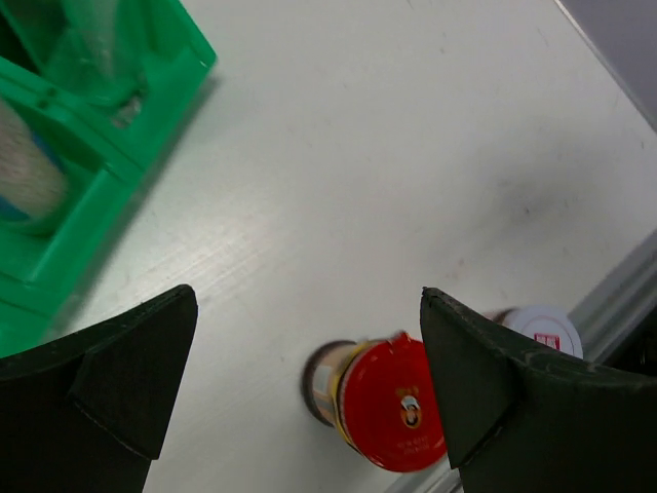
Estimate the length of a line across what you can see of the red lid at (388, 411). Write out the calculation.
Real size ≈ 6.2 cm
Endpoints: (374, 345), (402, 472)
Apparent size = √((402 − 374)² + (472 − 345)²) = 130 px
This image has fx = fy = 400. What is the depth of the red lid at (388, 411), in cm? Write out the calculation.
Distance from the camera = focal length × real size ÷ apparent size = 400 × 6.2 ÷ 130 = 19.1 cm
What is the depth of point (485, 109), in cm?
43.1
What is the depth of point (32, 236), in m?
0.299
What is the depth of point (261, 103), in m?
0.372
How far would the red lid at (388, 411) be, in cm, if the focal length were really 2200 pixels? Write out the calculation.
Distance from the camera = focal length × real size ÷ apparent size = 2200 × 6.2 ÷ 130 = 104.9 cm
